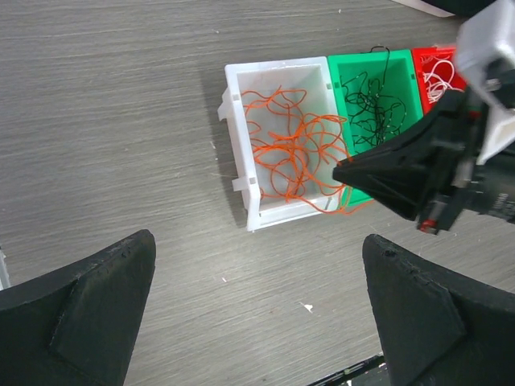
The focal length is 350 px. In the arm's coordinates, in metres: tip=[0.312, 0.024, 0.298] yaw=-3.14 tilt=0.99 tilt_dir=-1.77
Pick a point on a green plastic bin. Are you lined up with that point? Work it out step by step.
Green plastic bin: pixel (354, 66)
Going straight down, the gripper lands at: (192, 228)
Gap right in the picture ≈ 0.181 m
Gap up in the picture ≈ 0.195 m
Picture right, in the arm's axes = (cos(yaw), sin(yaw)) = (cos(-3.14), sin(-3.14)) = (-1.000, -0.002)
Picture up, in the arm's axes = (-sin(yaw), cos(yaw)) = (0.002, -1.000)
Move = gap right · picture right + gap up · picture up = 0.181 · (-1.000, -0.002) + 0.195 · (0.002, -1.000) = (-0.181, -0.195) m
New position = tip + move = (0.312, 0.024) + (-0.181, -0.195) = (0.131, -0.171) m
Distance to move = √((-0.181)² + (-0.195)²) = 0.266 m
Lined up (within 0.02 m)? 0.266 ≥ 0.02, so no
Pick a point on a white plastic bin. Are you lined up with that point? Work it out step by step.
White plastic bin: pixel (261, 76)
Going straight down, the gripper lands at: (192, 228)
Gap right in the picture ≈ 0.066 m
Gap up in the picture ≈ 0.169 m
Picture right, in the arm's axes = (cos(yaw), sin(yaw)) = (cos(-3.14), sin(-3.14)) = (-1.000, -0.002)
Picture up, in the arm's axes = (-sin(yaw), cos(yaw)) = (0.002, -1.000)
Move = gap right · picture right + gap up · picture up = 0.066 · (-1.000, -0.002) + 0.169 · (0.002, -1.000) = (-0.066, -0.169) m
New position = tip + move = (0.312, 0.024) + (-0.066, -0.169) = (0.246, -0.145) m
Distance to move = √((-0.066)² + (-0.169)²) = 0.181 m
Lined up (within 0.02 m)? 0.181 ≥ 0.02, so no
